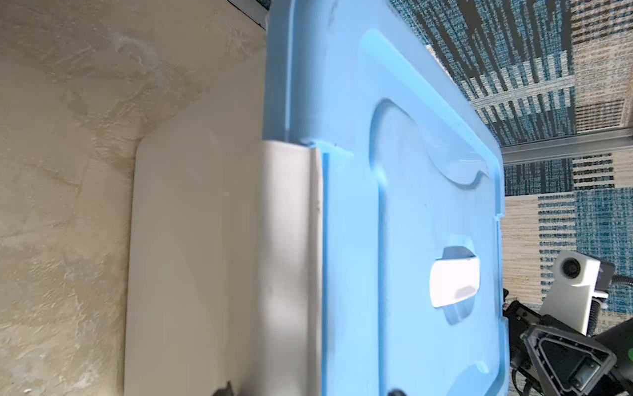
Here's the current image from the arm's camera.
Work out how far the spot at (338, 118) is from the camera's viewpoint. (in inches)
It's roughly 4.3 in from the lens.
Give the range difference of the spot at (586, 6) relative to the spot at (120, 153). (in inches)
My estimate is 5.9 in.
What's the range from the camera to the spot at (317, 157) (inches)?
Around 3.9 in.
